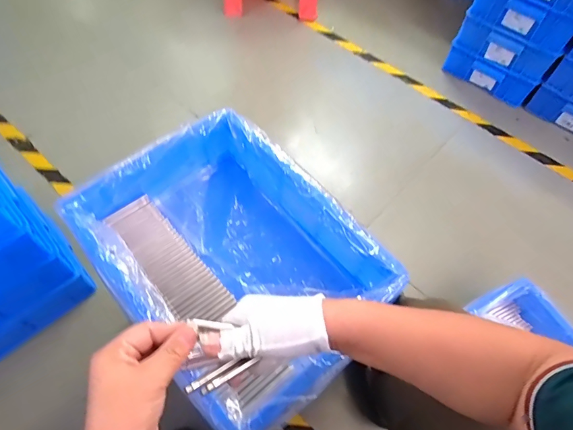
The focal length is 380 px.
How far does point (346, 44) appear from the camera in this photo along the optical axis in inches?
53.42

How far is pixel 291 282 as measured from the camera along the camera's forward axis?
603mm

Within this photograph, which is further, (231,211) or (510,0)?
(510,0)

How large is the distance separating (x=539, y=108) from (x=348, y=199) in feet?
2.14

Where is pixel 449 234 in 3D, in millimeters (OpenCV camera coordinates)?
(522, 64, 1220)

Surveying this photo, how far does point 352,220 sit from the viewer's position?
545 millimetres

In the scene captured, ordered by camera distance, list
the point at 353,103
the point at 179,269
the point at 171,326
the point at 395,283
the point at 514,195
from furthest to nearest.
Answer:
the point at 353,103 > the point at 514,195 > the point at 179,269 > the point at 395,283 > the point at 171,326

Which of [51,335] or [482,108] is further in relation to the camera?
[482,108]

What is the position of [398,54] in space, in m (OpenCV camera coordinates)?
(0.445, -0.639, 1.523)

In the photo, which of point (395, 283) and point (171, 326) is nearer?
point (171, 326)

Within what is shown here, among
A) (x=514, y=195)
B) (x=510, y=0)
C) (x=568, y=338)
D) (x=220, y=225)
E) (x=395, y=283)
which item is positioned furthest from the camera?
(x=514, y=195)

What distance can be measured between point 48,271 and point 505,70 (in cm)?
133.2

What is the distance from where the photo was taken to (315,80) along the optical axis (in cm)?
143.3

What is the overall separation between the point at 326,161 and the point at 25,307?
89.3 centimetres

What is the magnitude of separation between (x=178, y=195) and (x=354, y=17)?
1459mm

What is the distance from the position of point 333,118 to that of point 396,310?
949mm

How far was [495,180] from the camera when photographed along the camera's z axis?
1150 millimetres

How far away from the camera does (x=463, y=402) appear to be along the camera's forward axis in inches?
14.11

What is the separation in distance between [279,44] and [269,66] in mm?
107

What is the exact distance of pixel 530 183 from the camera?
1121 millimetres

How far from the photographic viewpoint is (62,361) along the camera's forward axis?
843mm

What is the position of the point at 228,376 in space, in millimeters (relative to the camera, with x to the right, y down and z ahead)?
(-51, 144, 340)

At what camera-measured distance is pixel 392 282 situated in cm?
51.7
